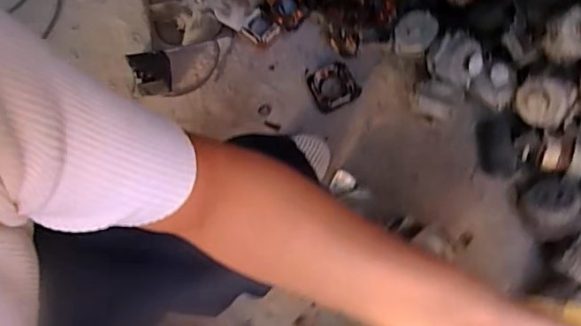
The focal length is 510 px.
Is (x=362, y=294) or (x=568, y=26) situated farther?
(x=568, y=26)

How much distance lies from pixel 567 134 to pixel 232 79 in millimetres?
605

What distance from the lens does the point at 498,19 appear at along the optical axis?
0.919 meters

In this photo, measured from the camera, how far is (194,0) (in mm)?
948

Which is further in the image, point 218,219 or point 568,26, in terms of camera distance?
point 568,26

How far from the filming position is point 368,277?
354 mm

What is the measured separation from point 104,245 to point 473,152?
2.331ft

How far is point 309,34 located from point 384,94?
19.9 cm

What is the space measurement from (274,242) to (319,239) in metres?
0.031

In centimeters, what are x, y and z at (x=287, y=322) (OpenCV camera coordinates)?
(-0.4, 25.9, 86.9)

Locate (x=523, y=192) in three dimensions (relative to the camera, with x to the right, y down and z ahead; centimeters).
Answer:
(40.0, 4.8, 88.4)

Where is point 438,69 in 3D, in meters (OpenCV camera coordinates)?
(0.257, -0.164, 0.876)

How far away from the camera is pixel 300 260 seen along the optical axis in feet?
1.186

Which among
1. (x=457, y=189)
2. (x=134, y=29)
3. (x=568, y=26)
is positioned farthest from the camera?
(x=134, y=29)

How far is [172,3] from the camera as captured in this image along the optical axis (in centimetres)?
95.0

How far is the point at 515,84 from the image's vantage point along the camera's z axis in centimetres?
92.7

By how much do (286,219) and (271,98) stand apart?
25.25 inches

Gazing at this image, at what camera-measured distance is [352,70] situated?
98.8 centimetres

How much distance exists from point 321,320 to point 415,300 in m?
0.543

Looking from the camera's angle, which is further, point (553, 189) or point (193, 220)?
point (553, 189)

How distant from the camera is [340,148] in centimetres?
96.7

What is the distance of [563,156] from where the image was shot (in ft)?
2.832

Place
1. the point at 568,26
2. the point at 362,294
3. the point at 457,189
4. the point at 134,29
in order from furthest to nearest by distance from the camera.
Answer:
1. the point at 134,29
2. the point at 457,189
3. the point at 568,26
4. the point at 362,294
